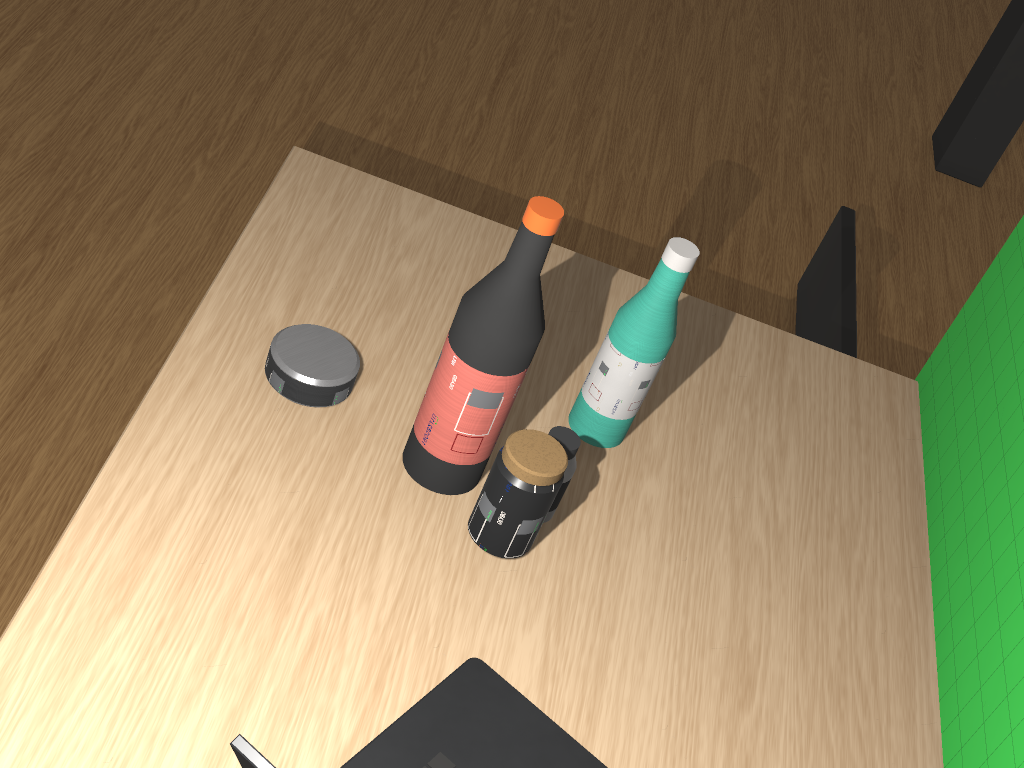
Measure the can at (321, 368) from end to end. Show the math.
Physical size: about 8.2 cm
Opposite edges: (269, 351), (354, 379)
Apparent size = sqrt((354 - 269)^2 + (379 - 351)^2) = 89 px
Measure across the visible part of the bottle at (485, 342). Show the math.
Physical size: about 7.3 cm
Opposite edges: (450, 328), (530, 360)
Apparent size = sqrt((530 - 450)^2 + (360 - 328)^2) = 86 px
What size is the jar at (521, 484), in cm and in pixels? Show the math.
Physical size: about 11.8 cm
Opposite edges: (489, 553), (546, 434)
Apparent size = sqrt((546 - 489)^2 + (553 - 434)^2) = 132 px
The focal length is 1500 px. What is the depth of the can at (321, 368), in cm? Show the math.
Distance from the camera = focal length * physical size / apparent size = 1500 * 8.2 / 89 = 138.2 cm
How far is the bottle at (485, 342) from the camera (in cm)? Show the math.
Distance from the camera = focal length * physical size / apparent size = 1500 * 7.3 / 86 = 127.3 cm
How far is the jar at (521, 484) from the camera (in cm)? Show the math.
Distance from the camera = focal length * physical size / apparent size = 1500 * 11.8 / 132 = 134.1 cm
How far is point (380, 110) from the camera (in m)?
3.177
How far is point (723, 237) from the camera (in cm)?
323.7
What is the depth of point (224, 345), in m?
1.417
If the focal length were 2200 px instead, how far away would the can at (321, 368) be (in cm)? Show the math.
Distance from the camera = focal length * physical size / apparent size = 2200 * 8.2 / 89 = 202.7 cm
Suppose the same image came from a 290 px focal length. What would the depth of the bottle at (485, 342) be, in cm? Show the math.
Distance from the camera = focal length * physical size / apparent size = 290 * 7.3 / 86 = 24.6 cm
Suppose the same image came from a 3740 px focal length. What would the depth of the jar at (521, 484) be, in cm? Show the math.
Distance from the camera = focal length * physical size / apparent size = 3740 * 11.8 / 132 = 334.3 cm
